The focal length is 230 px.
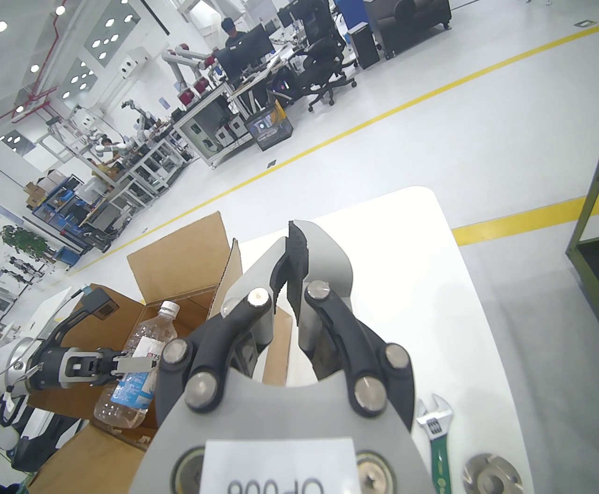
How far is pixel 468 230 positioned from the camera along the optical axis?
1.09 meters

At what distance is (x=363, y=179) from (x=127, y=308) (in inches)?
65.09

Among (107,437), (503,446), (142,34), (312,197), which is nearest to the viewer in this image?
(503,446)

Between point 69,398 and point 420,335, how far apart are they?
59.2 cm

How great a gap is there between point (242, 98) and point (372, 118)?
184.7cm

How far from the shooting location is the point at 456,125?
154.3cm

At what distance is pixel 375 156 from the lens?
1824 mm

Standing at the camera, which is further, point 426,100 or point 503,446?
point 426,100

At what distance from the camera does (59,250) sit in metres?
4.71

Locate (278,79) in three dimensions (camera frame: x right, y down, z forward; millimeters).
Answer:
(-202, -2461, 3393)

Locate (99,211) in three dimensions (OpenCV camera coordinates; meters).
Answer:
(-4.200, -0.578, 4.733)

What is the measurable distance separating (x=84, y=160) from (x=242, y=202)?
4608mm

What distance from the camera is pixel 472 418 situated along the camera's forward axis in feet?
0.77

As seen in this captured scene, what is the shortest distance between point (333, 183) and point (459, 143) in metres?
0.93

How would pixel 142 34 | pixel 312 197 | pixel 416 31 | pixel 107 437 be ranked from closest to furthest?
pixel 107 437 < pixel 312 197 < pixel 416 31 < pixel 142 34

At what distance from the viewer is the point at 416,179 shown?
143.3cm

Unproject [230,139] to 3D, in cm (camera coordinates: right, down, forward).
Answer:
(-97.3, -155.2, 350.9)

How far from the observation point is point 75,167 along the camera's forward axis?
16.389 ft

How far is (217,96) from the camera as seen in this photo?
3153 millimetres

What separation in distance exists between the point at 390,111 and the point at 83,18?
7.33m

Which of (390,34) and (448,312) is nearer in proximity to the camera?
(448,312)

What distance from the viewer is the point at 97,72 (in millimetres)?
5178

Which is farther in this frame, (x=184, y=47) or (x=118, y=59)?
(x=118, y=59)
